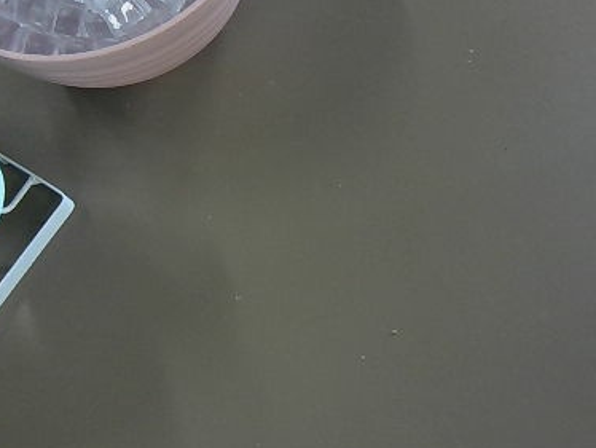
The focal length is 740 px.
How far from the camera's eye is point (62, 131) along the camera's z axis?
470 mm

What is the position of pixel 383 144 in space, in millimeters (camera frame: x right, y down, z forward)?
(52, -48, 446)

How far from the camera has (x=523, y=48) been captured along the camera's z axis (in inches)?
17.92

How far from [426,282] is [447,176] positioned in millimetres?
66

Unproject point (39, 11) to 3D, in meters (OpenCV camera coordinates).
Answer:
(-0.145, -0.119, 0.419)

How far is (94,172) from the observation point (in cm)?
46.0

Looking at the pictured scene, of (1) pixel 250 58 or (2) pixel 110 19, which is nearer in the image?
(2) pixel 110 19

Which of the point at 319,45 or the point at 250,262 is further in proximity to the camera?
the point at 319,45

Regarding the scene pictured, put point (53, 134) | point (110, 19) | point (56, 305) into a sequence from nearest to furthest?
point (110, 19) < point (56, 305) < point (53, 134)

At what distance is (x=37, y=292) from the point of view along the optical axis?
44.0cm

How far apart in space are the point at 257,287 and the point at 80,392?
0.367 ft

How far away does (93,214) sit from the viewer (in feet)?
1.48

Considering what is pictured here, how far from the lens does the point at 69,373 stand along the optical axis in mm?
424

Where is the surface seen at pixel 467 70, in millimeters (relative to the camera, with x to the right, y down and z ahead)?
(106, -96, 455)

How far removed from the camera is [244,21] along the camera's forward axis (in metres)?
0.48

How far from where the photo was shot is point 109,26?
0.41 meters

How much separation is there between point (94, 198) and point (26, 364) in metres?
0.10

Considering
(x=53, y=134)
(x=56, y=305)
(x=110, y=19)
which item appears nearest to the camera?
(x=110, y=19)

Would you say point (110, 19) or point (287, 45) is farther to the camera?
point (287, 45)

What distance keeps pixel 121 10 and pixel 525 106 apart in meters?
0.24

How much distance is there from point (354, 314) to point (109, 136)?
0.19m

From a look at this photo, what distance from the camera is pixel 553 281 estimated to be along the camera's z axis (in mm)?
410

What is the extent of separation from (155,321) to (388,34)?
227 millimetres
